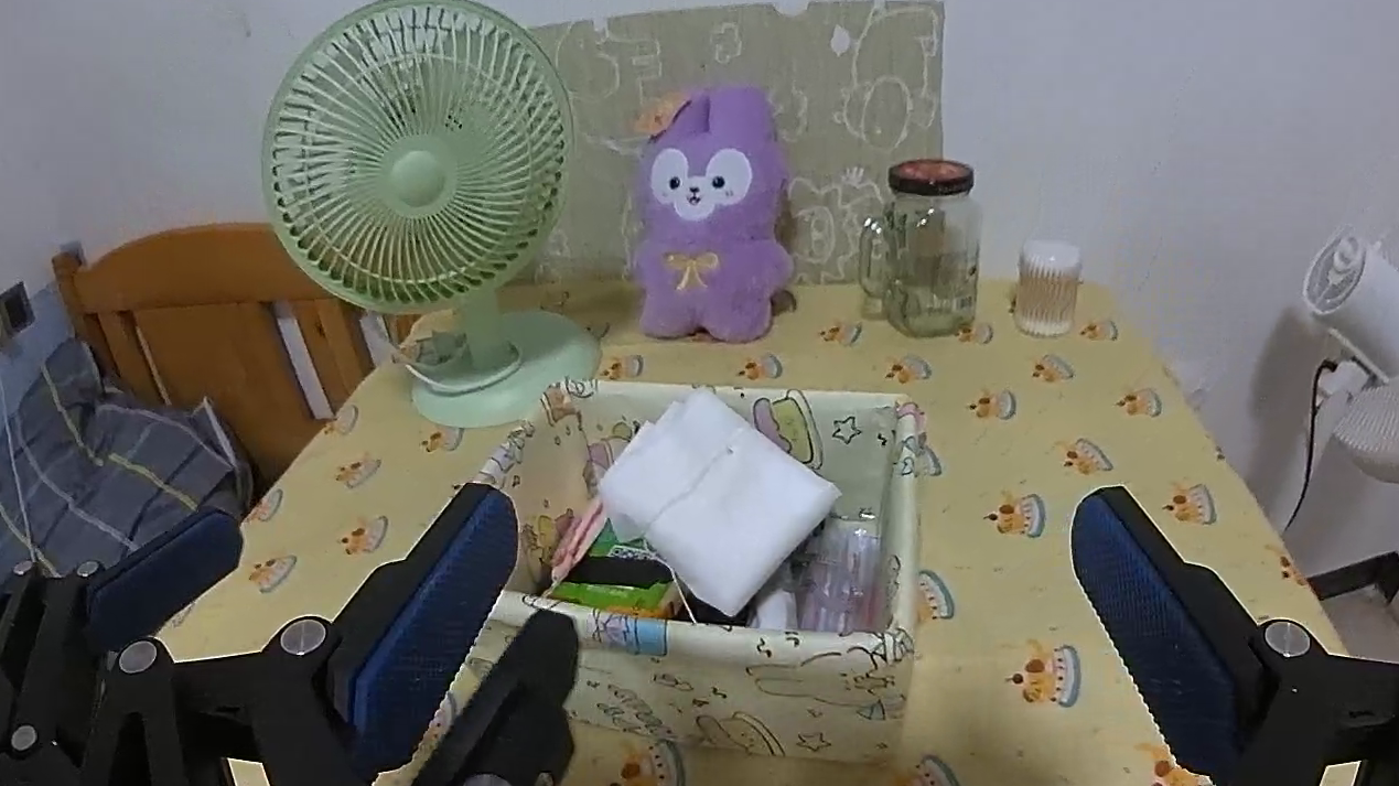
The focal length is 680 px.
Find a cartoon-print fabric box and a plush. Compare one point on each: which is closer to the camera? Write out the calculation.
Cartoon-print fabric box: at (673, 680), depth ~ 22.6 cm
Plush: at (709, 262), depth ~ 57.3 cm
Comparison: 22.6 < 57.3
Closer: cartoon-print fabric box
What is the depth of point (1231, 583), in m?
0.302
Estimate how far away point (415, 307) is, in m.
0.429
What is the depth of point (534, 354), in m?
0.551
